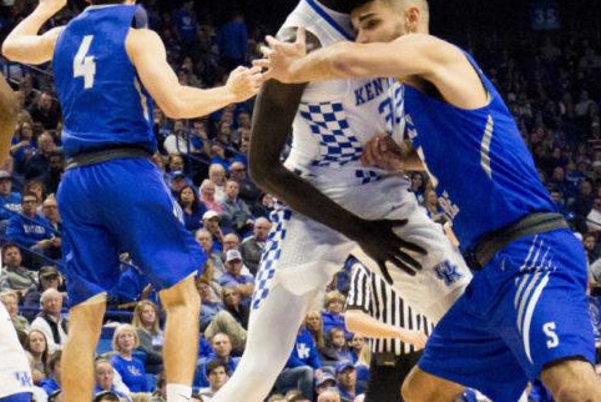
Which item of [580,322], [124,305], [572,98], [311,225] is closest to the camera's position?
[580,322]

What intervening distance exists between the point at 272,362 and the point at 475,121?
1228 millimetres

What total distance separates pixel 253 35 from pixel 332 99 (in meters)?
19.5

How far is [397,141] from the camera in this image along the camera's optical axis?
5824 mm

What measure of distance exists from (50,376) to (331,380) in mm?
2396

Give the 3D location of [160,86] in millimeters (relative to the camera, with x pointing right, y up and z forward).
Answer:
(-557, 453, 6006)

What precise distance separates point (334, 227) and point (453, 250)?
0.55 metres

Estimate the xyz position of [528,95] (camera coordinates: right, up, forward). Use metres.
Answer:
(4.02, 1.86, 26.86)

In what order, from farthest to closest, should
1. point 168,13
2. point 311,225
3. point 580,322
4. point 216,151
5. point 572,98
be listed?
point 572,98, point 168,13, point 216,151, point 311,225, point 580,322

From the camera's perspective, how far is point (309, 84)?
5.69 meters

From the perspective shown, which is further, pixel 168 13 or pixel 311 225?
pixel 168 13

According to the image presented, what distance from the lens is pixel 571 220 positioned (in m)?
22.4

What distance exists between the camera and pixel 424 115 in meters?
5.11

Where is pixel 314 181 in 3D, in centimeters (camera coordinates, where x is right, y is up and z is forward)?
(6, 7, 582)

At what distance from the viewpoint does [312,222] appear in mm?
5772

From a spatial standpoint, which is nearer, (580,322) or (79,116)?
(580,322)

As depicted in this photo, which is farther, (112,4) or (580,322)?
(112,4)

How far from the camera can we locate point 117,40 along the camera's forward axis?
618 centimetres

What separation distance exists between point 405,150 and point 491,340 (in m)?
0.95

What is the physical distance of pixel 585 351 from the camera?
4.73 meters

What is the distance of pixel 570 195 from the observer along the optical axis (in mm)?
23845

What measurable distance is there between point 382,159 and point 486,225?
0.81 meters

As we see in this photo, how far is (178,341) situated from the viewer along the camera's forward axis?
6183mm
